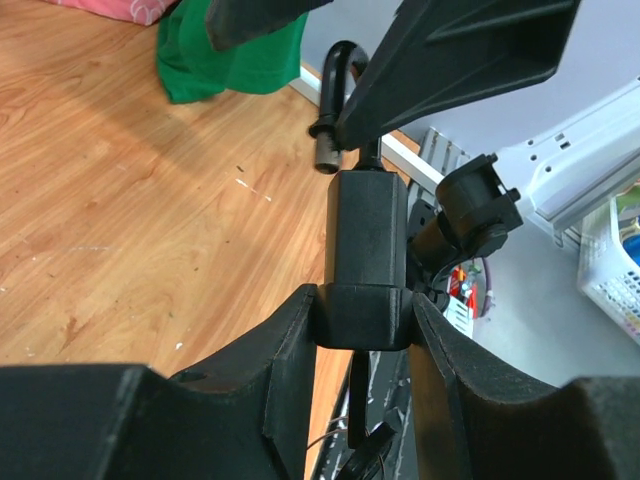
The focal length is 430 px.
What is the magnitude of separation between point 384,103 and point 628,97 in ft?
1.209

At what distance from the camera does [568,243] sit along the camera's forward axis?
0.756m

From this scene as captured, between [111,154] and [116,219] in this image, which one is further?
[111,154]

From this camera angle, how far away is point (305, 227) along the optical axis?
47.5 centimetres

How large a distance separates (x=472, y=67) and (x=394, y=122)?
1.31 inches

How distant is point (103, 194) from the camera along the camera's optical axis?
0.389m

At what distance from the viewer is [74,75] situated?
44.9 cm

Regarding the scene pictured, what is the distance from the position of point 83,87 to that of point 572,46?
0.626m

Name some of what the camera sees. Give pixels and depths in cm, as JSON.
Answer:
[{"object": "key", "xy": [359, 395], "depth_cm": 10.9}, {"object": "black padlock", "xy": [365, 231], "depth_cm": 11.6}]

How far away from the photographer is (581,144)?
1.238ft

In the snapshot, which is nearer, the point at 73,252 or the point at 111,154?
the point at 73,252

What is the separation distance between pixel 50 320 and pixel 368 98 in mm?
295

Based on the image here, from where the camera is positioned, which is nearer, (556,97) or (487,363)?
(487,363)

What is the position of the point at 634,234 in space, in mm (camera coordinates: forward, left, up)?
(694, -548, 10)

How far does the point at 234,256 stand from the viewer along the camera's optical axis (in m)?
0.413

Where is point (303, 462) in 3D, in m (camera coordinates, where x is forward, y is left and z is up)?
(0.117, 0.004, -0.060)

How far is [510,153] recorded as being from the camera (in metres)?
0.412

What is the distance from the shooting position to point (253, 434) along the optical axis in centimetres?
6.4
